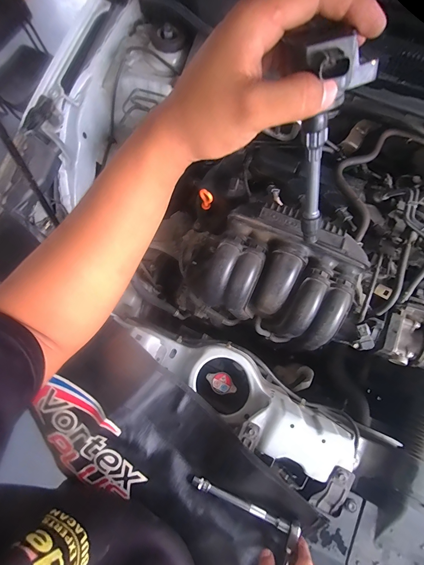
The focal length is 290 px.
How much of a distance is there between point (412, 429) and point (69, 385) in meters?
0.605

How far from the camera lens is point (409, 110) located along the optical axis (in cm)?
52.3

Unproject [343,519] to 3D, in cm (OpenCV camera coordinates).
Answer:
(21.9, 39.5, 48.1)

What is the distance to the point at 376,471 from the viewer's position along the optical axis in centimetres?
51.8

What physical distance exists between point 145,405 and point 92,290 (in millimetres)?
323

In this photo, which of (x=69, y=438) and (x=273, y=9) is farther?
(x=69, y=438)

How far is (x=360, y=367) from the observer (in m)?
0.695

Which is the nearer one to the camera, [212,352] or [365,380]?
[212,352]

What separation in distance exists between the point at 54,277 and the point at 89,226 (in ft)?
0.190

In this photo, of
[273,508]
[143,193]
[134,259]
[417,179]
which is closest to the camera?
[143,193]

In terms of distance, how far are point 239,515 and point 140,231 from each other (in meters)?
0.501

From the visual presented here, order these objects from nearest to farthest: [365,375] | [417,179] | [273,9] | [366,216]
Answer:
[273,9] < [366,216] < [417,179] < [365,375]

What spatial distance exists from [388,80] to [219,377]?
0.617 meters

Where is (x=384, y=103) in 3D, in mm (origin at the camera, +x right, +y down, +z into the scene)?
(319, -332, 535)

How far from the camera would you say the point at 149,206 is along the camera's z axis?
0.237 metres

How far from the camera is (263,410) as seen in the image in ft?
1.664

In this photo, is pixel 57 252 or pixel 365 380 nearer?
pixel 57 252

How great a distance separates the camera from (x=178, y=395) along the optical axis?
1.724 feet

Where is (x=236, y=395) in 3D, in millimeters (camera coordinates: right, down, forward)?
(56, 257, 655)

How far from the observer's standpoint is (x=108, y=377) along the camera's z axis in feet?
1.698

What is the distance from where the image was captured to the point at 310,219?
28.9 centimetres

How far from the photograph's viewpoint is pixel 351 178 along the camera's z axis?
0.629m

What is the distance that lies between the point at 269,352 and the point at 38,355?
1.026 m
